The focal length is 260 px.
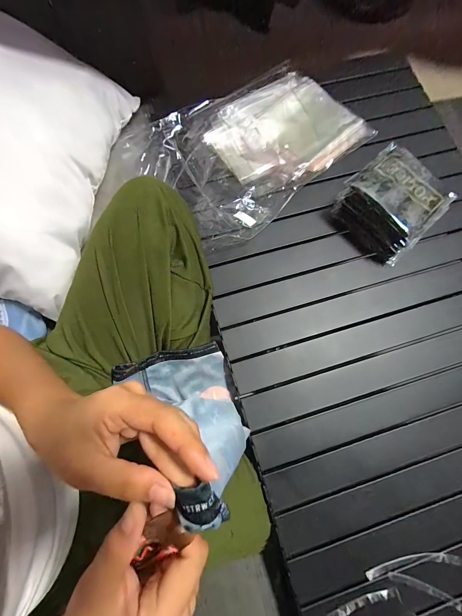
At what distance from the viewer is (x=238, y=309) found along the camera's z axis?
466 millimetres

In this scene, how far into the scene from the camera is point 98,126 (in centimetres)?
49.8

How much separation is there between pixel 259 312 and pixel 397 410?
278 millimetres

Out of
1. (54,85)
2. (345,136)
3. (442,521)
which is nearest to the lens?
(442,521)

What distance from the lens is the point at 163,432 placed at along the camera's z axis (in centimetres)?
13.4

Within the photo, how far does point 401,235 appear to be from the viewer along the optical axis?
438mm

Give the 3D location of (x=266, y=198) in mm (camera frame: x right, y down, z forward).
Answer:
(70, -212, 512)

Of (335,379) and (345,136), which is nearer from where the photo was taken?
(335,379)

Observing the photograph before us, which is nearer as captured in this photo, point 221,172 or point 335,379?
point 335,379

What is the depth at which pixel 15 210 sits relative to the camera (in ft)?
1.24

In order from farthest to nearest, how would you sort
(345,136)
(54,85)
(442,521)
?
(345,136) → (54,85) → (442,521)

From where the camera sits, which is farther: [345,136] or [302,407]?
[345,136]

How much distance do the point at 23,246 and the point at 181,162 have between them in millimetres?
320

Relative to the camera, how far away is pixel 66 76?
44.9cm

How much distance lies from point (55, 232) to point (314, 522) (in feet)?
1.94

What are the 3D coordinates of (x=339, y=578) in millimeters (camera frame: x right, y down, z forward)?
(157, 391, 365)

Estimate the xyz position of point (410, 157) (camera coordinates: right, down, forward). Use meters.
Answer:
(0.309, -0.258, 0.449)

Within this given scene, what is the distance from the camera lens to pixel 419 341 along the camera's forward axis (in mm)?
451

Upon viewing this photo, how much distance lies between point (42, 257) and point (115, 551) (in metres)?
0.40

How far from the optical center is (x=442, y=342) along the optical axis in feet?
1.48

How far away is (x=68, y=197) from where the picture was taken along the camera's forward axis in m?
0.43

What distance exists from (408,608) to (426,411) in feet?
0.89

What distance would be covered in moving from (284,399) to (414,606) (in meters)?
0.33
